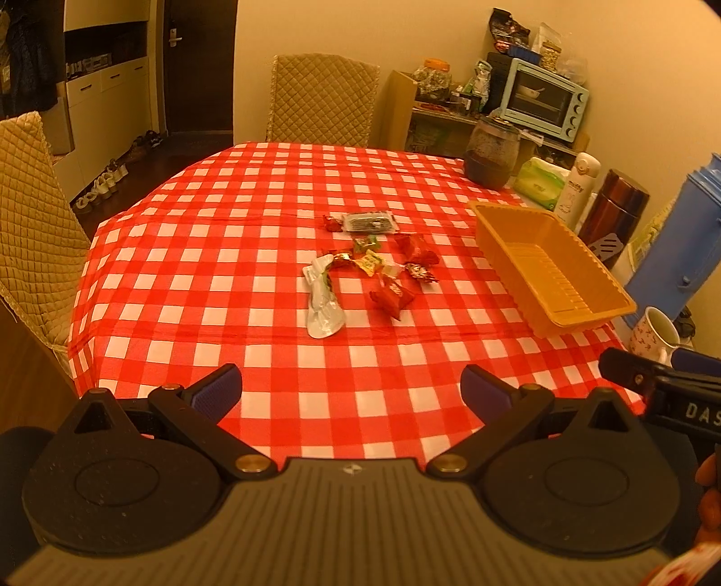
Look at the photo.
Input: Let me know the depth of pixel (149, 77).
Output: 2.186 m
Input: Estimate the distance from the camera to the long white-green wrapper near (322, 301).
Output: 0.368 m
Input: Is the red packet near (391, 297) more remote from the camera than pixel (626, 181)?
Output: no
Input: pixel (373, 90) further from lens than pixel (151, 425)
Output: yes
